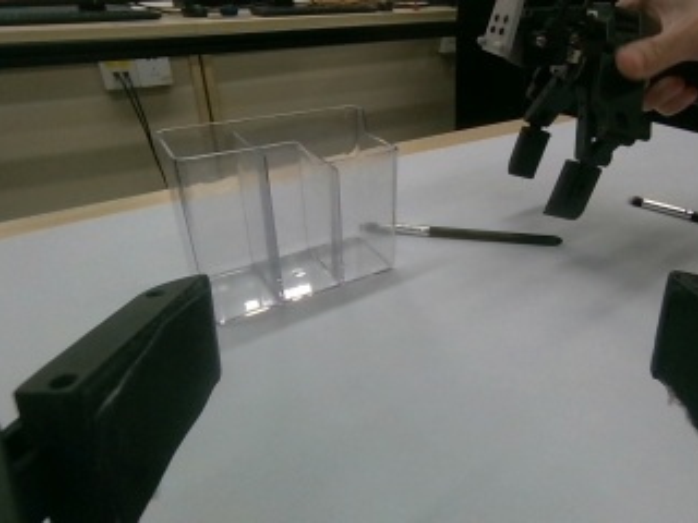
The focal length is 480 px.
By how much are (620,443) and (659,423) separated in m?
0.03

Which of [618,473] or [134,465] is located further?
[618,473]

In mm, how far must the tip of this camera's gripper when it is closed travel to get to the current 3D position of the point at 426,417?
126

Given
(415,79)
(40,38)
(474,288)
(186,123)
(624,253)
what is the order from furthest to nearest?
(415,79), (186,123), (40,38), (624,253), (474,288)

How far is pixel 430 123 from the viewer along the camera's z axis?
1952mm

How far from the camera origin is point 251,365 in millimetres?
256

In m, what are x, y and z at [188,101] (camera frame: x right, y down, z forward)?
(-0.471, -0.475, 1.440)

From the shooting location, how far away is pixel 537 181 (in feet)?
1.52

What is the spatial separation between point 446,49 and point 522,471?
189.6 cm

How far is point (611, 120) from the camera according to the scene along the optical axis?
0.879 ft

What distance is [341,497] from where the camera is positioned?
18.8 cm

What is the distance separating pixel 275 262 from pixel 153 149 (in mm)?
1320

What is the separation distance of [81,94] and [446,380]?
1.39 m

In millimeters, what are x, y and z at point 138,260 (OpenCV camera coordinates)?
(-152, -1, 357)

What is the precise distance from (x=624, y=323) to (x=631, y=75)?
146 millimetres

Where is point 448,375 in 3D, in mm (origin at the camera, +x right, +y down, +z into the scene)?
(51, 59, 240)

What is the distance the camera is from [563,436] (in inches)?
8.04

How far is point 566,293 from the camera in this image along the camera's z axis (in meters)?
0.30

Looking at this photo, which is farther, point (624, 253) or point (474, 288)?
point (624, 253)

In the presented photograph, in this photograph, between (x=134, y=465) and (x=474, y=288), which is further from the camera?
(x=474, y=288)

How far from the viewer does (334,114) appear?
0.32 meters

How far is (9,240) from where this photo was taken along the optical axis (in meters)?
0.39

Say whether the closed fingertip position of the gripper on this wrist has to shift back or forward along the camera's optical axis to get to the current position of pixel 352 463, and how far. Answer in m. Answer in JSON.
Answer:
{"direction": "forward", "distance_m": 0.089}

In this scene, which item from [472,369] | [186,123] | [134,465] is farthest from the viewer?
[186,123]

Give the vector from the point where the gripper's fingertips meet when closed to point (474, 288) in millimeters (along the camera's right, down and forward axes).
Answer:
(64, 11, 194)

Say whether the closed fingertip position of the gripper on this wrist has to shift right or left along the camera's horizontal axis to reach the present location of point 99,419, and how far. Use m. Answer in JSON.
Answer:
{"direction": "left", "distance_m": 0.050}

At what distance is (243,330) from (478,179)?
0.976 feet
